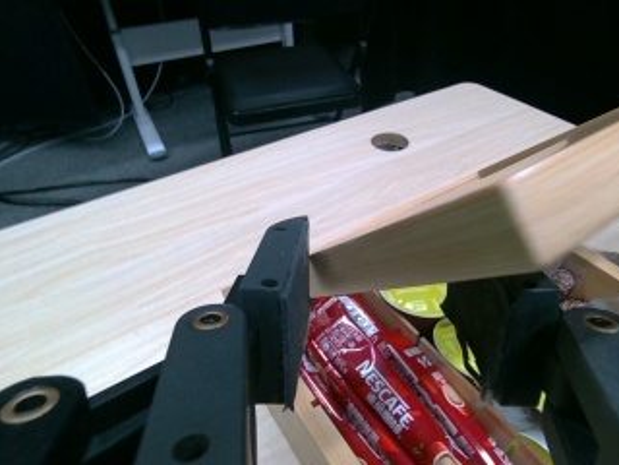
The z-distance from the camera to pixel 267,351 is 79 mm.
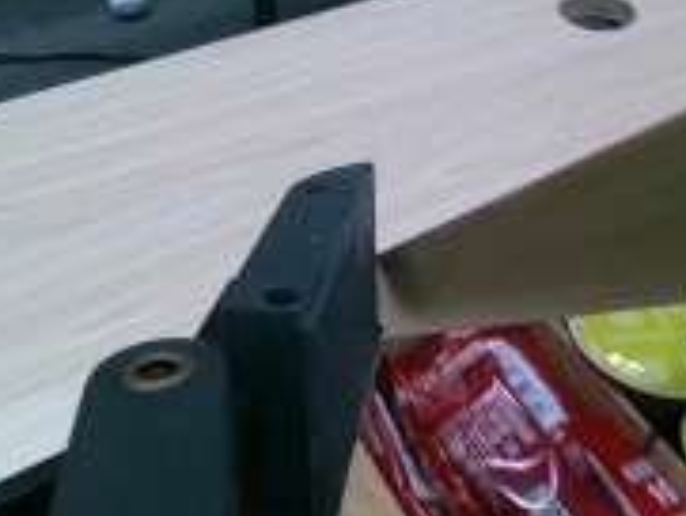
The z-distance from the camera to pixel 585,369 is 230 mm.
